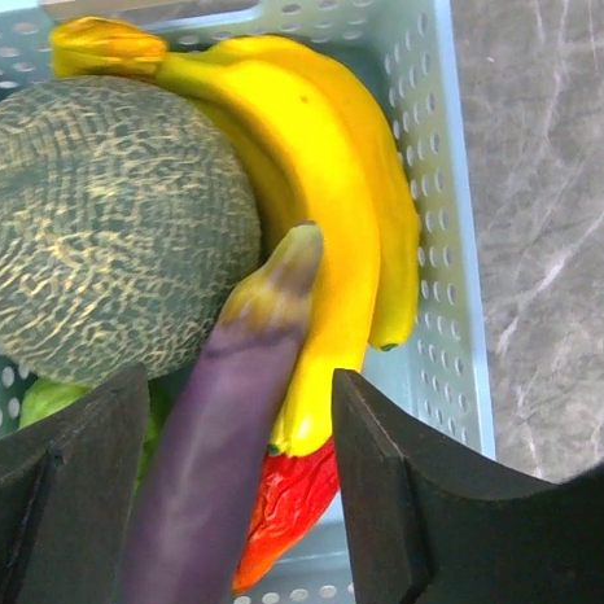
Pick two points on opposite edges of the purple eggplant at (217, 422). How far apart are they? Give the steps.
Actual size ~ 3.8 cm
Edges: (172, 409), (269, 438)
Apparent size = sqrt((269 - 172)**2 + (438 - 409)**2) = 101 px
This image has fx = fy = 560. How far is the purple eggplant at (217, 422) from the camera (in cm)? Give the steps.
Distance from the camera = focal length * actual size / apparent size = 560 * 3.8 / 101 = 21.1 cm
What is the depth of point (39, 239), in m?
0.170
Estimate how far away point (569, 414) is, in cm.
30.0
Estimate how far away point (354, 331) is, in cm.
20.6
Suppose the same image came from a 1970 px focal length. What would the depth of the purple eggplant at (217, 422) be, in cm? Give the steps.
Distance from the camera = focal length * actual size / apparent size = 1970 * 3.8 / 101 = 74.1 cm
